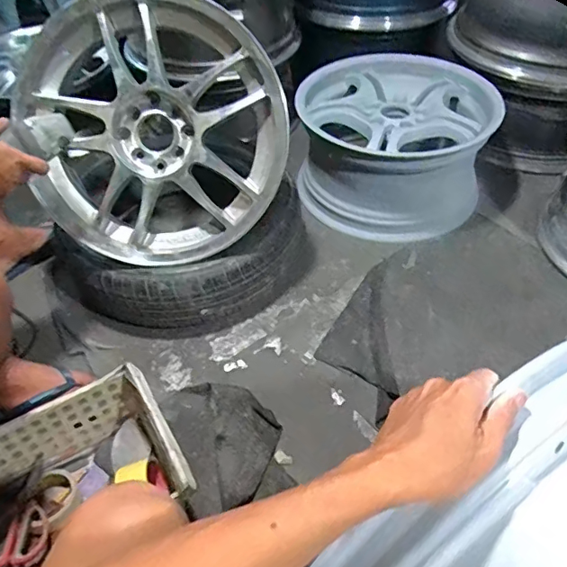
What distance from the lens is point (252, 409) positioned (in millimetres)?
894

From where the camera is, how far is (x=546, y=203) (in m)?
1.200

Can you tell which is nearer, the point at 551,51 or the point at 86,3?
the point at 86,3

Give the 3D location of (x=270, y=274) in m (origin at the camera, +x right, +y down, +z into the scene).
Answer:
(-0.026, -0.019, 1.032)

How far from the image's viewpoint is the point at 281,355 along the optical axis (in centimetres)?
97.7

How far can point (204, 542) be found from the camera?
1.018 ft

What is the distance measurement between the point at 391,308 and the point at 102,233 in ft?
1.895

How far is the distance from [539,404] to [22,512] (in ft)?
2.351

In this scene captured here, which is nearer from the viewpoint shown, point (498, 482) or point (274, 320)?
point (498, 482)

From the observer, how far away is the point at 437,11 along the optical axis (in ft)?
4.659

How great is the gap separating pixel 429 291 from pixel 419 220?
0.660ft

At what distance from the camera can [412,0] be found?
1434 millimetres

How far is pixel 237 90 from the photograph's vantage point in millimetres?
923

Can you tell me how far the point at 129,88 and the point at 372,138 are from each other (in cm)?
49.7

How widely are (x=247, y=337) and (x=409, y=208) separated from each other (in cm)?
47.9

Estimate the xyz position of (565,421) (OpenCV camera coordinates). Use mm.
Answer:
(223, 109, 403)

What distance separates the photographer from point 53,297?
111.5 cm

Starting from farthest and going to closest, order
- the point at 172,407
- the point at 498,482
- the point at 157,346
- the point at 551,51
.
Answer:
the point at 551,51
the point at 157,346
the point at 172,407
the point at 498,482

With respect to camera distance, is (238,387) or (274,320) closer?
(238,387)

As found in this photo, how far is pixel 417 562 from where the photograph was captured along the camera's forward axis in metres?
0.378

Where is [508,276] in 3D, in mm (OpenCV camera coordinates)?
(464, -14, 1055)

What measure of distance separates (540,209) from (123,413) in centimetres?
100.9

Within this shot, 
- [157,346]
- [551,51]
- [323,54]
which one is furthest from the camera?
[323,54]
